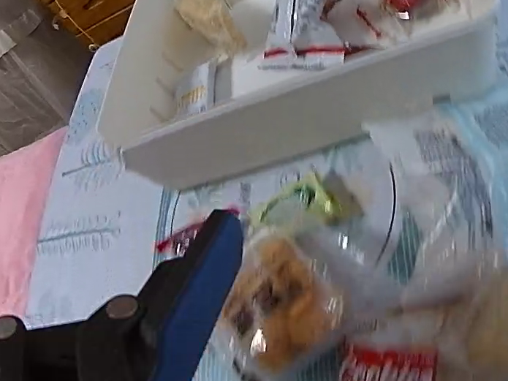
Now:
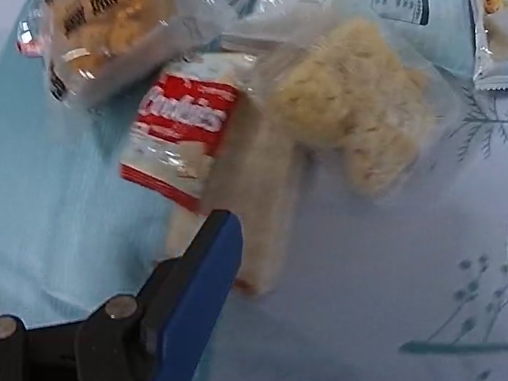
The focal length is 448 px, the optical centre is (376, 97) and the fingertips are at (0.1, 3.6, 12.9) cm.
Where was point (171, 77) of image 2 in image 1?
[364, 350]
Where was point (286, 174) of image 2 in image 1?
out of view
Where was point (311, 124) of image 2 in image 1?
out of view
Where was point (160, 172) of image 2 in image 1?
out of view
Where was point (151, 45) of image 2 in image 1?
[333, 330]
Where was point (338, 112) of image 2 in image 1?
out of view
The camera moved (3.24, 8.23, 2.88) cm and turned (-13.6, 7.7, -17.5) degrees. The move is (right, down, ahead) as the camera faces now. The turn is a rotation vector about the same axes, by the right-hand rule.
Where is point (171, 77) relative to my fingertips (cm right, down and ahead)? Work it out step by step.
Same point in image 1: (364, 350)
Lens distortion: too large to triangulate
Depth by eye ≈ 21.6 cm
Right of the camera ≈ -10.7 cm
Down from the camera ≈ -1.0 cm
Offset = (right, down, depth) - fingertips = (-10.7, -1.0, 21.6) - (0.1, 3.6, 12.9) = (-10.8, -4.6, 8.7) cm
Between the fingers? no
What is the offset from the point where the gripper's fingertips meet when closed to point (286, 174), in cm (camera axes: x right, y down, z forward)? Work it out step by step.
Same point in image 1: out of view, so can't triangulate
Depth by eye ≈ 20.0 cm
Right of the camera = (x - centre x) * depth / focal length = (286 - 376) * 20.0 / 448 = -4.0 cm
Down from the camera = (y - centre y) * depth / focal length = (174 - 97) * 20.0 / 448 = 3.4 cm
Offset = (right, down, depth) - fingertips = (-4.0, 3.4, 20.0) - (0.1, 3.6, 12.9) = (-4.1, -0.2, 7.1) cm
Between the fingers? no
